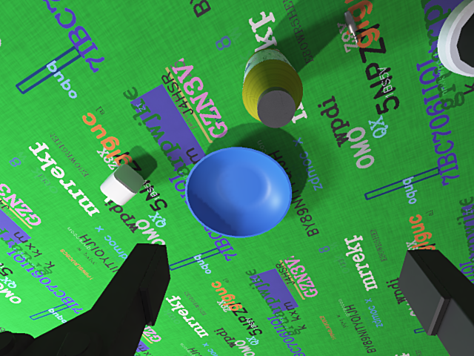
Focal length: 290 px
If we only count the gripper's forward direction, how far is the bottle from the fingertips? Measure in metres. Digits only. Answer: 0.19
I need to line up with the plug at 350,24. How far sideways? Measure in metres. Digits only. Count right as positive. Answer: +0.10
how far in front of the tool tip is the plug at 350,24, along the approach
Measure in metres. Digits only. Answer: 0.32
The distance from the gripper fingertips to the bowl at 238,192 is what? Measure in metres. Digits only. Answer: 0.38
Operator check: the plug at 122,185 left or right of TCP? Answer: left
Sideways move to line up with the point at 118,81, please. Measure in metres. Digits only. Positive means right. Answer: -0.19
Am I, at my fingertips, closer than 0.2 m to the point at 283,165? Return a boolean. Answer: false
